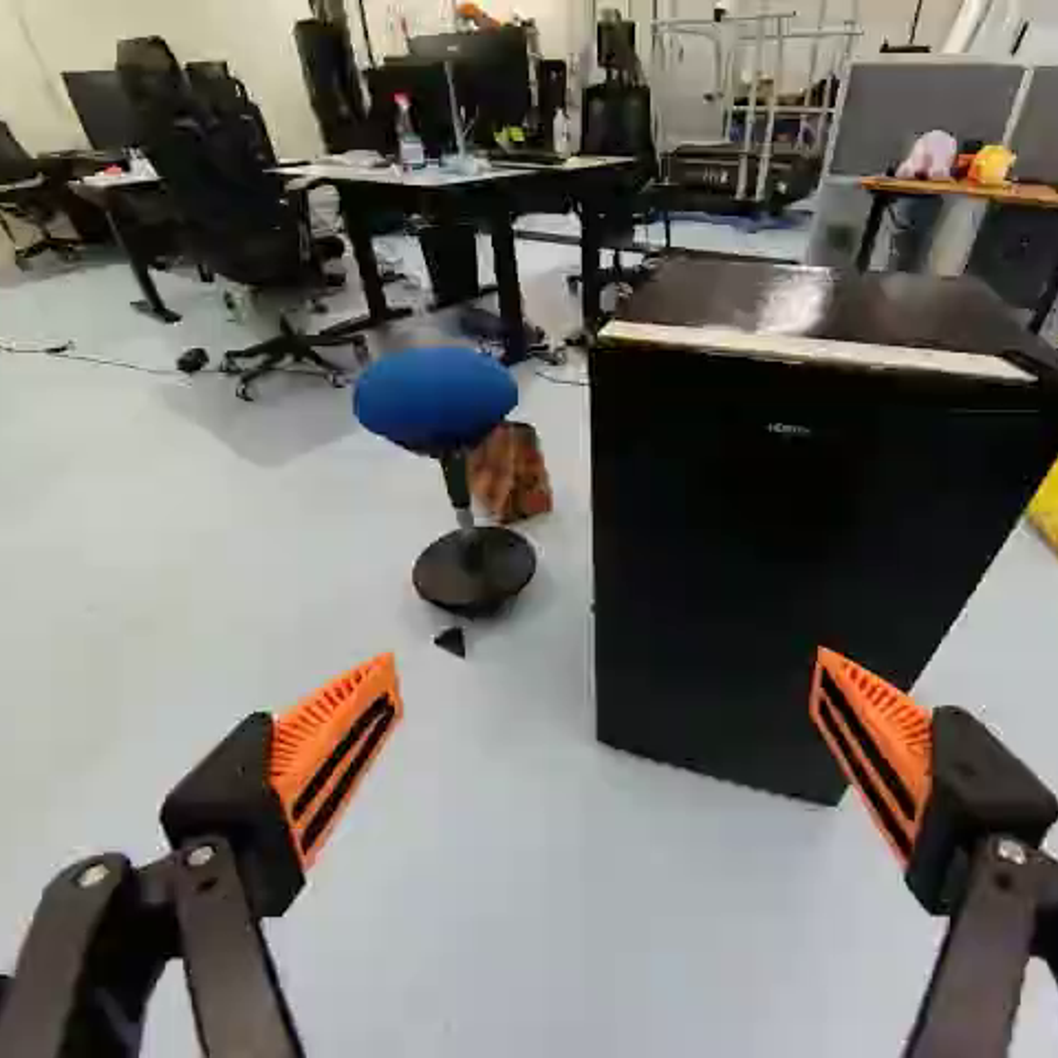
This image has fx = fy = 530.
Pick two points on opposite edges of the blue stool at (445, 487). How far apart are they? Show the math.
True size ≈ 58.9 cm
Edge pixels: (431, 349), (459, 614)
Apparent size = sqrt((459 - 431)^2 + (614 - 349)^2) = 266 px
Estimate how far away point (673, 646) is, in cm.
79.9
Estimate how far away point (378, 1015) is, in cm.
73.7
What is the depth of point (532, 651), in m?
1.245
